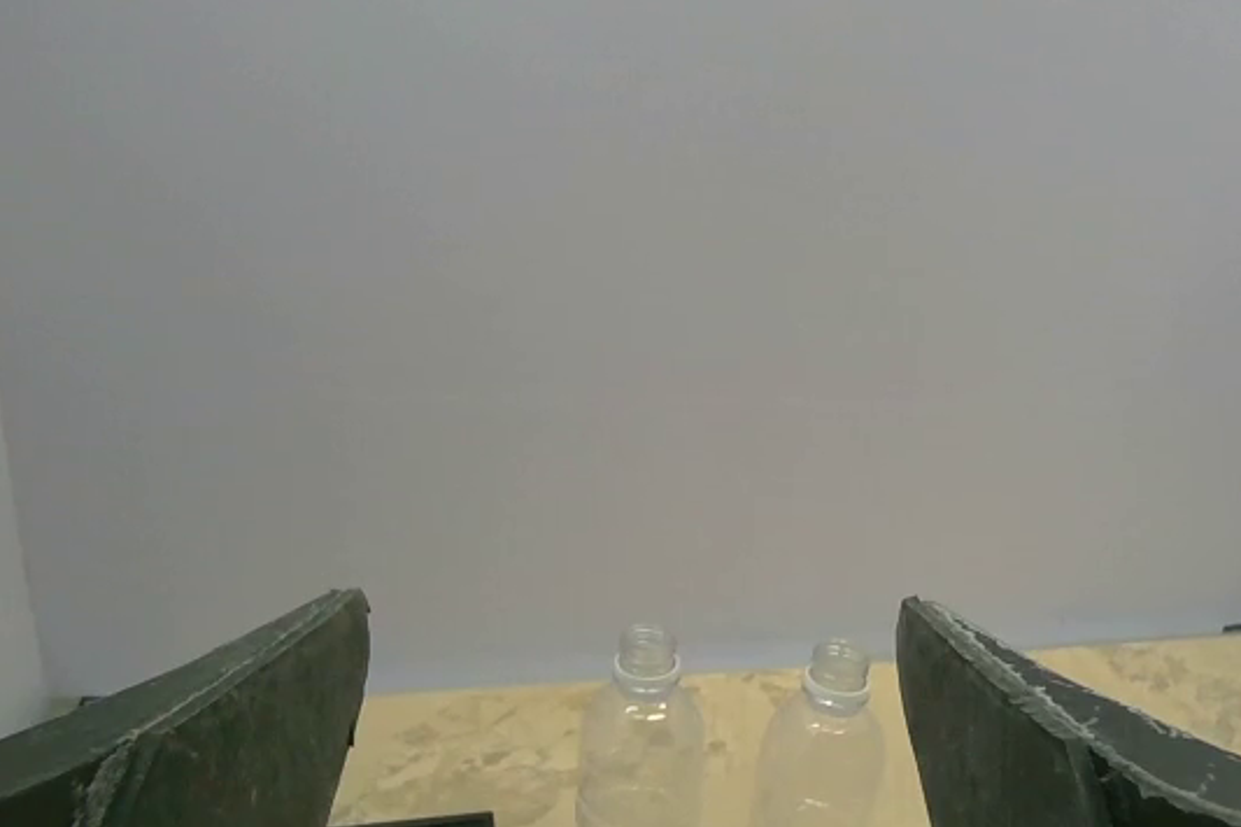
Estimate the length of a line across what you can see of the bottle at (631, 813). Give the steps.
Real size ≈ 6.1 cm
Opposite edges: (575, 810), (696, 818)
Size in pixels = √((696 − 575)² + (818 − 810)²) = 121 px
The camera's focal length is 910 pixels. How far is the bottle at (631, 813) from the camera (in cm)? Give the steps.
Distance from the camera = focal length × real size / size in pixels = 910 × 6.1 / 121 = 45.9 cm
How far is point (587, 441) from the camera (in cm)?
75.0
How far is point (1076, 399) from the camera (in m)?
0.846
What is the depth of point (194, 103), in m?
0.608
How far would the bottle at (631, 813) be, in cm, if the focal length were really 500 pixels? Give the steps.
Distance from the camera = focal length × real size / size in pixels = 500 × 6.1 / 121 = 25.2 cm
